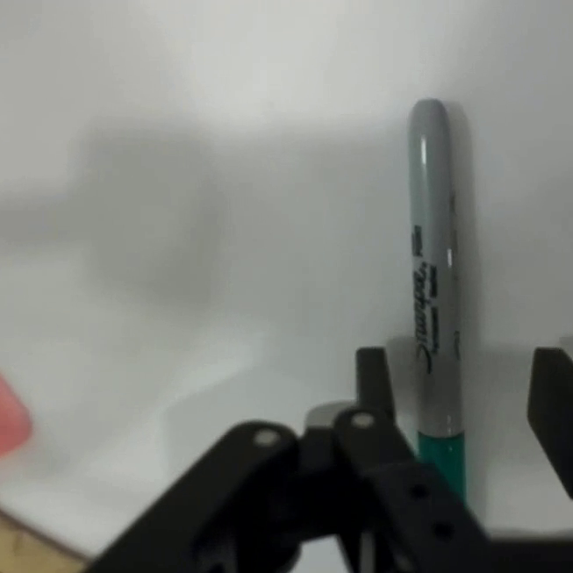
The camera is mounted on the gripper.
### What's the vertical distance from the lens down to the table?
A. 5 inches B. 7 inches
B.

